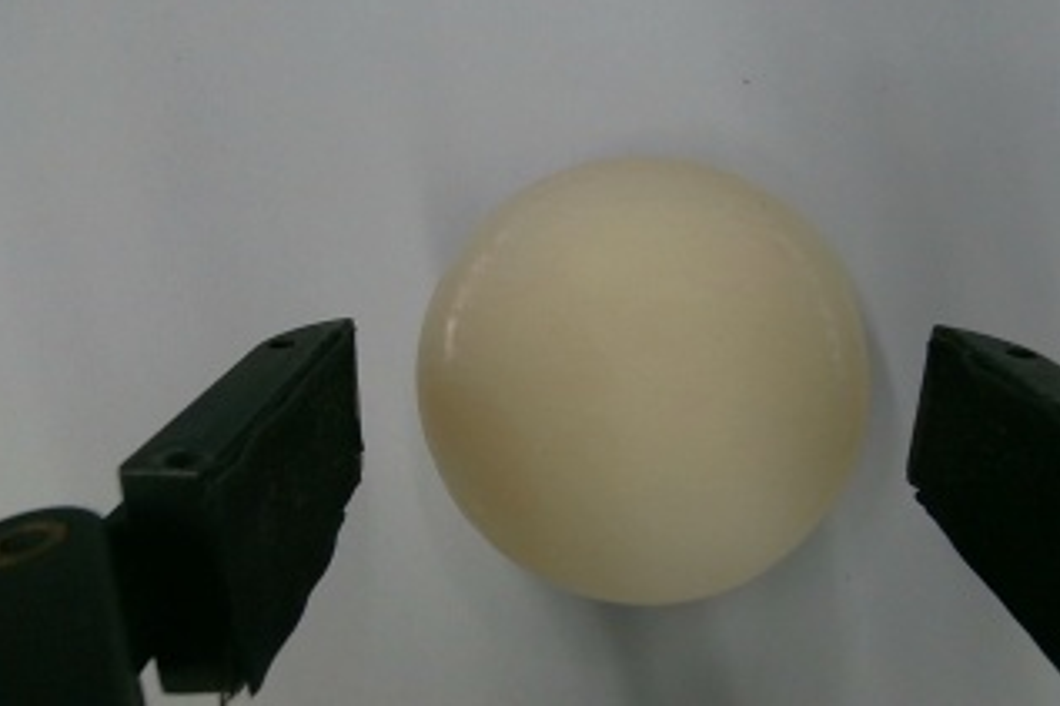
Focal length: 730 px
<question>How far should the jaws open to grab the round soap? I need it in inches. Tell me briefly.</question>
<answer>Probably around 2.5 inches.</answer>
<question>Depth estimate for the round soap, please. I need it in inches. Tell me briefly.</question>
<answer>Approximately 3.9 inches.</answer>
